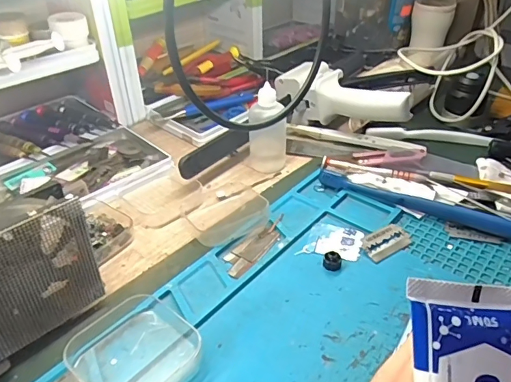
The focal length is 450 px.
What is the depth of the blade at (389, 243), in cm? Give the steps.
Endpoints: (365, 253), (406, 231)
Physical size ~ 3.5 cm
Size in pixels = sqrt((406 - 365)**2 + (253 - 231)**2) = 47 px
Depth = focal length * physical size / size in pixels = 450 * 3.5 / 47 = 33.5 cm
